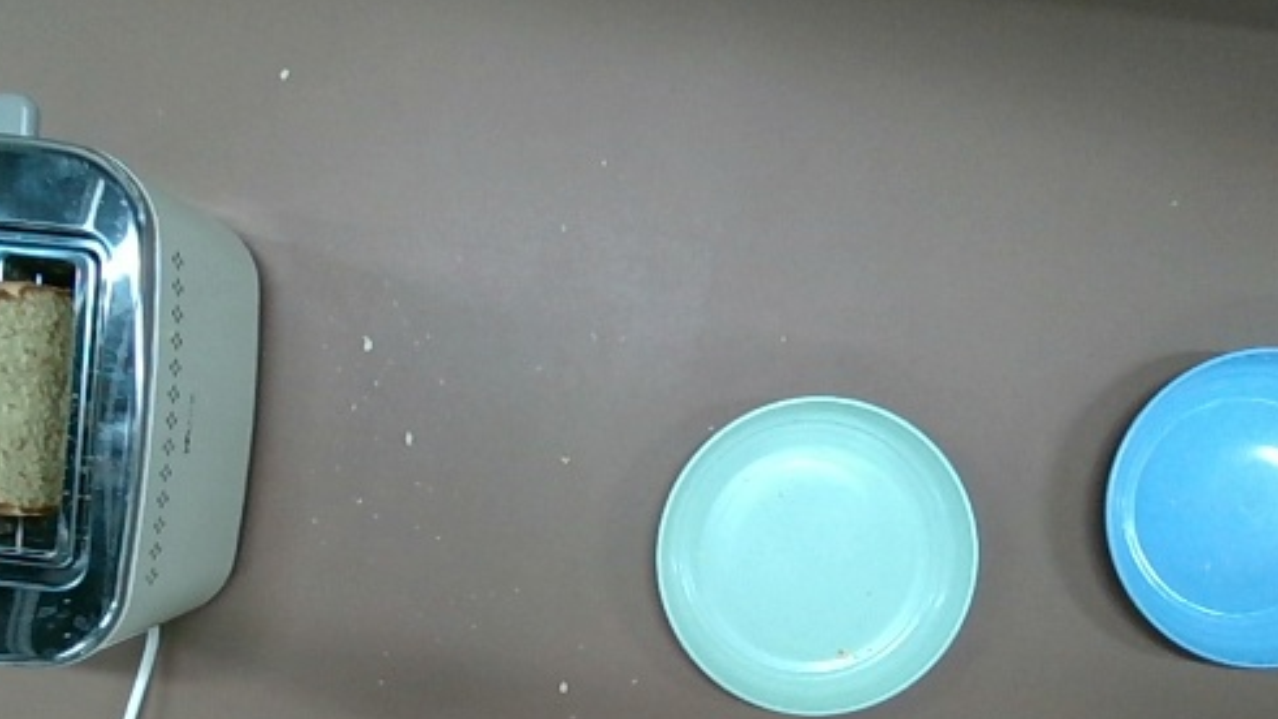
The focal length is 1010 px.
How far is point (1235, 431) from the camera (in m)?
0.626
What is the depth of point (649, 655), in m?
0.652
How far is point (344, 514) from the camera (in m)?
0.651
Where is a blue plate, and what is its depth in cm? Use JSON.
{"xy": [1240, 501], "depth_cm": 62.8}
